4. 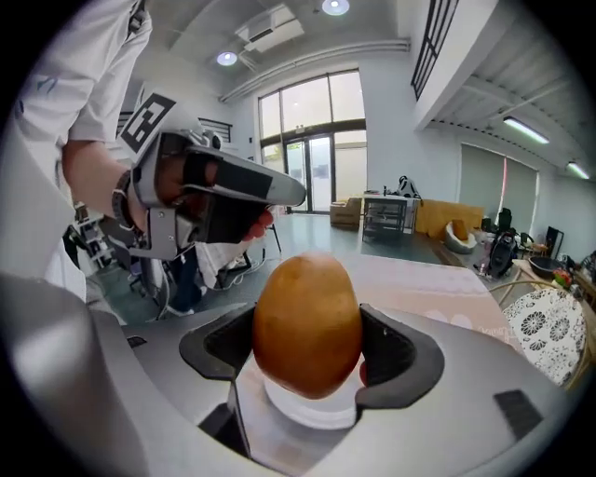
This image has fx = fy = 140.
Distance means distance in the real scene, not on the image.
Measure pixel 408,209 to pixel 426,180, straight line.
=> Around 0.90 m.
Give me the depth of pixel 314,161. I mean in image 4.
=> Around 3.76 m.
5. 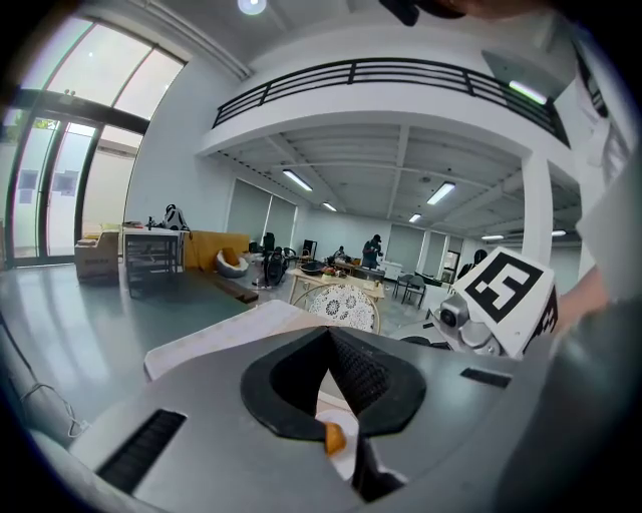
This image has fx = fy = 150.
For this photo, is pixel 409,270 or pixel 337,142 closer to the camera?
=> Pixel 337,142.
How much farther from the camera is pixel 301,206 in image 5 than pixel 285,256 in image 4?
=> 3.53 m.
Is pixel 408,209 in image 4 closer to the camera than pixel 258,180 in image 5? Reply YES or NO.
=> YES.
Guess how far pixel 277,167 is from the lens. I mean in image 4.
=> Around 4.24 m.
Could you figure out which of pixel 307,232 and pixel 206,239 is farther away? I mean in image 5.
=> Pixel 307,232.
